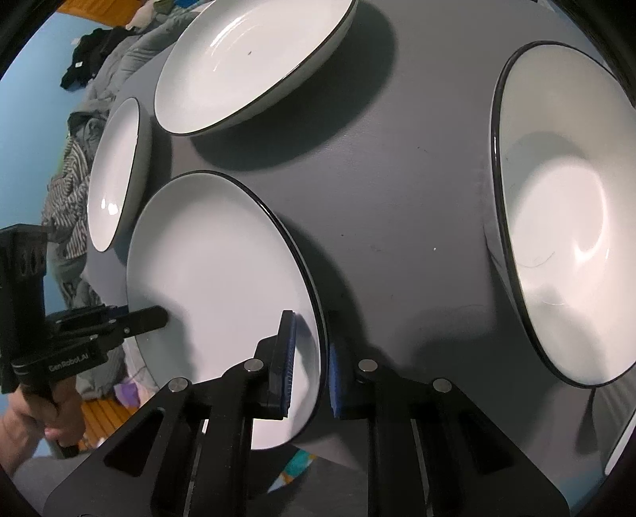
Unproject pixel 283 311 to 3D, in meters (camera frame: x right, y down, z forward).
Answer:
(-0.012, 0.025, 0.115)

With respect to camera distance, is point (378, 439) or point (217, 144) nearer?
point (378, 439)

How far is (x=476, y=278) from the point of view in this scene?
8.8 centimetres

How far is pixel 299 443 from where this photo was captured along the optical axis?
5.18 inches

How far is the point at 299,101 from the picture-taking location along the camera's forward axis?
119mm

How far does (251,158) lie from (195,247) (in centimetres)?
6.6

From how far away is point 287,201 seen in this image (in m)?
0.125

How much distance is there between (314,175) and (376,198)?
33 millimetres

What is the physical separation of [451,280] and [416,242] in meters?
0.023

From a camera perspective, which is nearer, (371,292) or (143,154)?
(371,292)

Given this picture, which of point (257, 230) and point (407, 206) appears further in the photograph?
point (257, 230)

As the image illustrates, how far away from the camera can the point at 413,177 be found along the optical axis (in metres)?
0.098

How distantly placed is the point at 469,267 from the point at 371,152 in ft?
0.224

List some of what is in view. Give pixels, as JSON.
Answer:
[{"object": "deep bowl", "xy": [565, 215]}]

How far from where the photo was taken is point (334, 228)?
115 millimetres

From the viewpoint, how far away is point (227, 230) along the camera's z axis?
130mm

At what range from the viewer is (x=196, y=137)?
0.517 ft

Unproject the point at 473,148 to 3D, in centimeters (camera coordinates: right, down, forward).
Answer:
(7.4, -4.9, 8.4)
